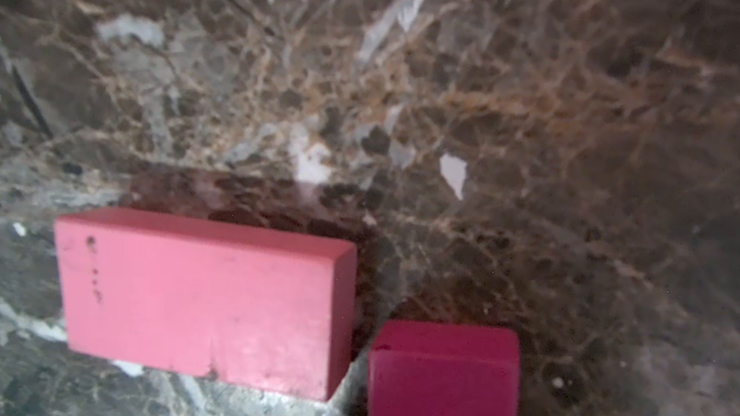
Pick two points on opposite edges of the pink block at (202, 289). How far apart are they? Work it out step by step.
Real size ≈ 3.0 cm
Opposite edges: (190, 374), (213, 221)
Apparent size = √((213 − 190)² + (374 − 221)²) = 155 px
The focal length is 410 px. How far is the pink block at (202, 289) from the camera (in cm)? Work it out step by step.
Distance from the camera = focal length × real size ÷ apparent size = 410 × 3.0 ÷ 155 = 7.9 cm
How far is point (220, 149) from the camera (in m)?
0.091
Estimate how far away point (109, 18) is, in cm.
8.9
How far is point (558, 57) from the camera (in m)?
0.076
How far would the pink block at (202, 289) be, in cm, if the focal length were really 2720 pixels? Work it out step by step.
Distance from the camera = focal length × real size ÷ apparent size = 2720 × 3.0 ÷ 155 = 52.6 cm
